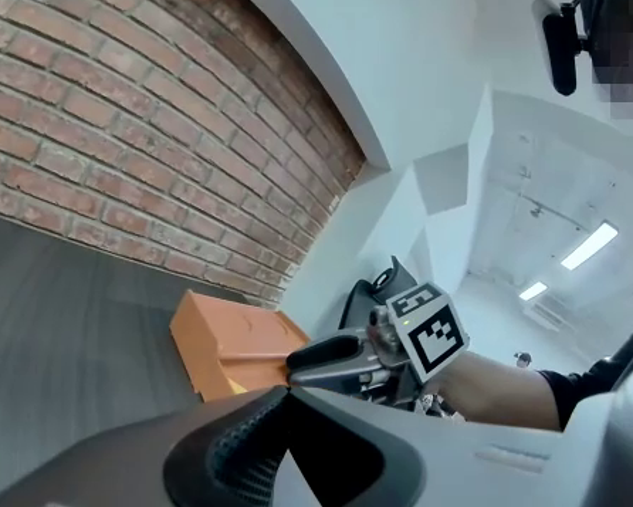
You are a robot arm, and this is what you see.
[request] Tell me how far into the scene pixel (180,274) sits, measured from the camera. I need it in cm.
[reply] 50.8 centimetres
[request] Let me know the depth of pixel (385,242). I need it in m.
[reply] 0.825 metres
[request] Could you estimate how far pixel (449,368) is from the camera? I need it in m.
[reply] 0.205 metres
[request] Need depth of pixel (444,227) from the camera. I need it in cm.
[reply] 152.3 centimetres
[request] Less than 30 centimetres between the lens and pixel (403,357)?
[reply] yes
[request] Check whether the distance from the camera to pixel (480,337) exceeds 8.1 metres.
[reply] no
